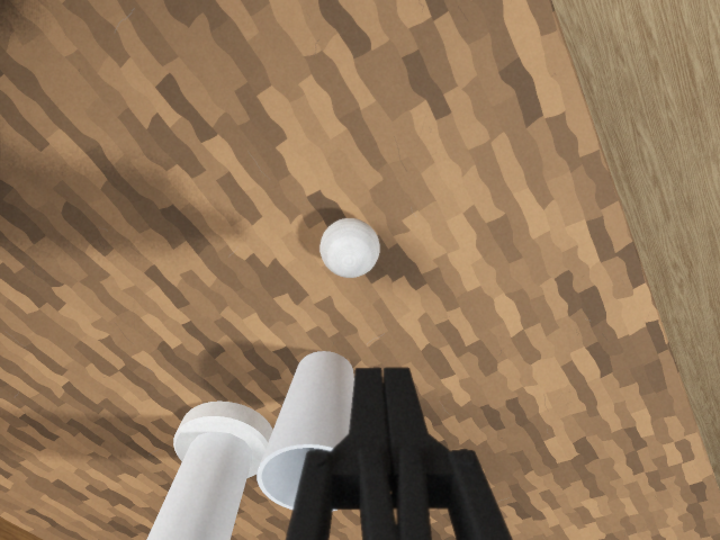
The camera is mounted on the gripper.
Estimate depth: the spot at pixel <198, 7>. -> Roughly 21 centimetres.
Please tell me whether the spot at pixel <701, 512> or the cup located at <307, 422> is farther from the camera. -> The spot at pixel <701, 512> is the more distant one.
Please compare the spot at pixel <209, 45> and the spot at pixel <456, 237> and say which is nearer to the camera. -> the spot at pixel <209, 45>
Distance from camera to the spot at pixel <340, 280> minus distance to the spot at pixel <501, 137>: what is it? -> Roughly 5 centimetres farther from the camera.
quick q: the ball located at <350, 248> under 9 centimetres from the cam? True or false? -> false
